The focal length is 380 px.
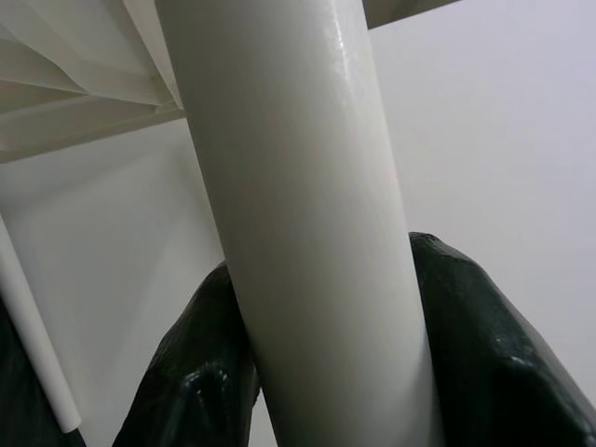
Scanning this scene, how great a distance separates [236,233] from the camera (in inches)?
2.44

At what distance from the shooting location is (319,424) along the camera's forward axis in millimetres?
62

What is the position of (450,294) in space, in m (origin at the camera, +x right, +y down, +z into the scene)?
(0.026, 0.013, 0.063)

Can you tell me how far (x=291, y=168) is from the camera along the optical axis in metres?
0.057

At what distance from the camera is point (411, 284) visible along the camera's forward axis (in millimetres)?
63

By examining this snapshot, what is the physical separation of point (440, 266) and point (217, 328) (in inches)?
1.61

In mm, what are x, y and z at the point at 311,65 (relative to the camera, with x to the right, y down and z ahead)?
(2, -23, 56)

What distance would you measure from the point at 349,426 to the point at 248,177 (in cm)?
4.3

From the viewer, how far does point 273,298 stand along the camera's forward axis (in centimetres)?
6.0

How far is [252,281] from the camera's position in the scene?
62mm

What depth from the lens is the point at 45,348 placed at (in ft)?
1.730

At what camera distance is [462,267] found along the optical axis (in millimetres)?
66

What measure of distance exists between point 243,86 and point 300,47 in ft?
0.033

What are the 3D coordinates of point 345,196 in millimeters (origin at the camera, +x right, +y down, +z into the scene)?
(8, -3, 58)

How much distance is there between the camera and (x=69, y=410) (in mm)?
529

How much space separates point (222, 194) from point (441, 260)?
1.62 inches

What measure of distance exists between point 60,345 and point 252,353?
611 mm
